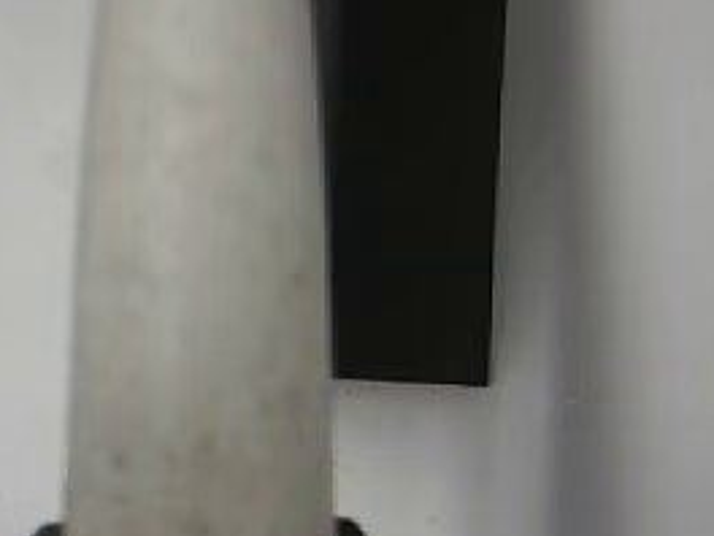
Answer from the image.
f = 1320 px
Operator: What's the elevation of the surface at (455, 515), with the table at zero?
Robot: 0.0cm.
